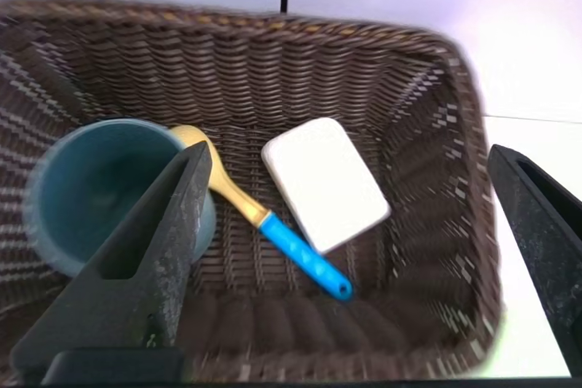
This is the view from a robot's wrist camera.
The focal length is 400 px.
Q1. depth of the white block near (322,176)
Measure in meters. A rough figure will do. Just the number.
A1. 0.28

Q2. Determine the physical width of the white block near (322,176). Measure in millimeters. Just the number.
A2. 62

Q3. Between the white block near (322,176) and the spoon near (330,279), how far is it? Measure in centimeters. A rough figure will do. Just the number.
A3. 7

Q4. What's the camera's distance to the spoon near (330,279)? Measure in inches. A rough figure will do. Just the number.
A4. 11

